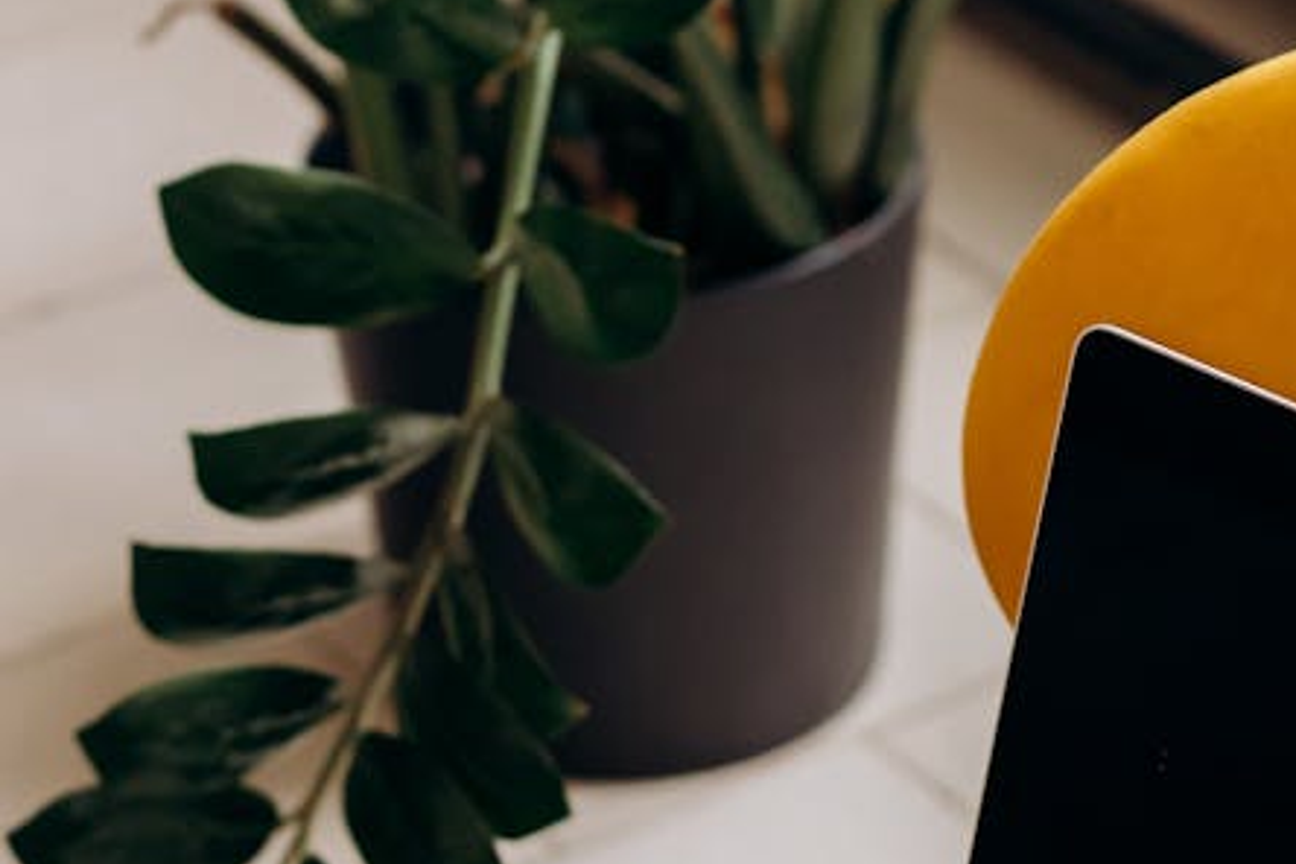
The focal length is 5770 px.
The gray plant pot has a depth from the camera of 2.3 m.
